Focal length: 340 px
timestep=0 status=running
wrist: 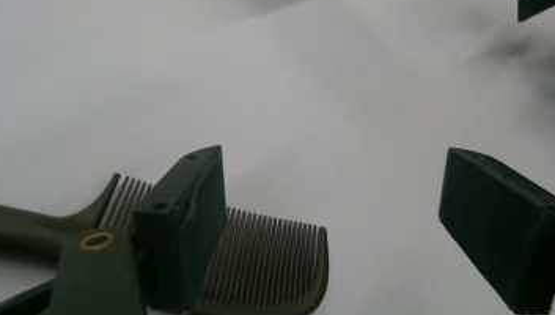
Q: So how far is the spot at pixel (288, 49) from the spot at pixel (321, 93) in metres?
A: 0.043
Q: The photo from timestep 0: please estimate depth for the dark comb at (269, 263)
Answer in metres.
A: 0.159
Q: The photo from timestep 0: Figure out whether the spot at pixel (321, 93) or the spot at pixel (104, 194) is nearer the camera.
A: spot at pixel (104, 194)
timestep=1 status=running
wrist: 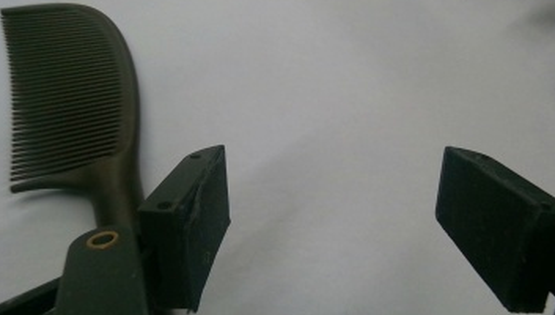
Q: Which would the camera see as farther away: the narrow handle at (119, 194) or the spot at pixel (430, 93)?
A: spot at pixel (430, 93)
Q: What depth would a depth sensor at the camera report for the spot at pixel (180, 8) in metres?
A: 0.210
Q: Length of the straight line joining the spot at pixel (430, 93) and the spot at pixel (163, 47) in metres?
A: 0.169
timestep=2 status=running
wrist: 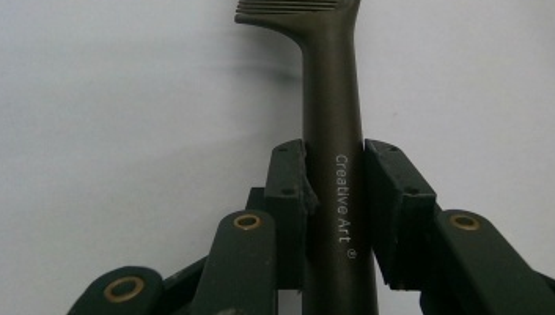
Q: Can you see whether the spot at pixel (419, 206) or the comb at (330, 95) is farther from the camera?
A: comb at (330, 95)
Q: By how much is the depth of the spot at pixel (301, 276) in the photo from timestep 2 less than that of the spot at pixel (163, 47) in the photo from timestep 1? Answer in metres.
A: 0.115
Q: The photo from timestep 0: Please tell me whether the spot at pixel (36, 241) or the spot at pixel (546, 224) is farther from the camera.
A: spot at pixel (36, 241)
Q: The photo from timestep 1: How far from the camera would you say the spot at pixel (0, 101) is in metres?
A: 0.157
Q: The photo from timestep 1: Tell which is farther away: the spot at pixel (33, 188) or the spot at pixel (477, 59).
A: spot at pixel (477, 59)
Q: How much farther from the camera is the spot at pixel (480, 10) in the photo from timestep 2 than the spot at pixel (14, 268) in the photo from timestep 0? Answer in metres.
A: 0.073
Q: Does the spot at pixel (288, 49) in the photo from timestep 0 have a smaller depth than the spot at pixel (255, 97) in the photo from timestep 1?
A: No.
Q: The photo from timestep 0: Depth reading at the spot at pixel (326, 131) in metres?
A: 0.216
